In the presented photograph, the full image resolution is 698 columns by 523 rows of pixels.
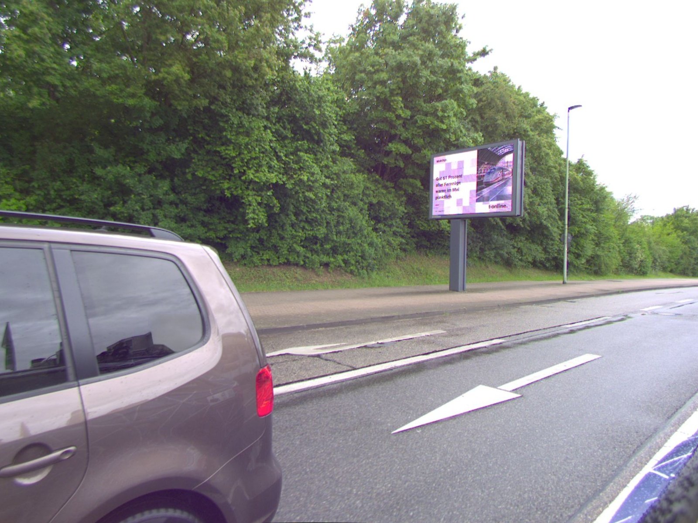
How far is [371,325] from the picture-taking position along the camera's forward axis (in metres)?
9.81

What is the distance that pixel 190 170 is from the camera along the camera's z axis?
574 inches

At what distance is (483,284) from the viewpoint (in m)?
22.1

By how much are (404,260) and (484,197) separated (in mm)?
7626

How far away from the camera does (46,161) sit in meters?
12.7

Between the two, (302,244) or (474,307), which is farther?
(302,244)

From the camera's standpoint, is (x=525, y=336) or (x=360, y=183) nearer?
(x=525, y=336)

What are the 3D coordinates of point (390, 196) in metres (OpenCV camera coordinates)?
(2.06, -3.17, 22.06)

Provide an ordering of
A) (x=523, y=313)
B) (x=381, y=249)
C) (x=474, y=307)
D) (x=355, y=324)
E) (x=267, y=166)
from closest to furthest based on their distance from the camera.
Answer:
(x=355, y=324) → (x=523, y=313) → (x=474, y=307) → (x=267, y=166) → (x=381, y=249)

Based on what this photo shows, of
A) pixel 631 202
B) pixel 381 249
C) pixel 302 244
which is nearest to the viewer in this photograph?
pixel 302 244

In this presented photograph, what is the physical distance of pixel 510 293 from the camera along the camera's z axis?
1841cm

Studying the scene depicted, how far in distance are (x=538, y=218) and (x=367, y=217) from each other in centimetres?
1429

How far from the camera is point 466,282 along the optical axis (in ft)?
74.8

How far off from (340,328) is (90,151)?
11.0 metres

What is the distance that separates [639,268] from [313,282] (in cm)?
4594

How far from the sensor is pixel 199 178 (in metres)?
14.6

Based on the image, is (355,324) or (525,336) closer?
(525,336)

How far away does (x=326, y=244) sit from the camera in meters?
19.1

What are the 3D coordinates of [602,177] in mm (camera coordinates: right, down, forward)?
(22682, -7261, 40776)

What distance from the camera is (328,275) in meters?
19.5

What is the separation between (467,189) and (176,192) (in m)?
11.5

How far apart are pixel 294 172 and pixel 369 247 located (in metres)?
6.19

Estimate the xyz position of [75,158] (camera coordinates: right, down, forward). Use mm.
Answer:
(-8672, -3147, 13074)
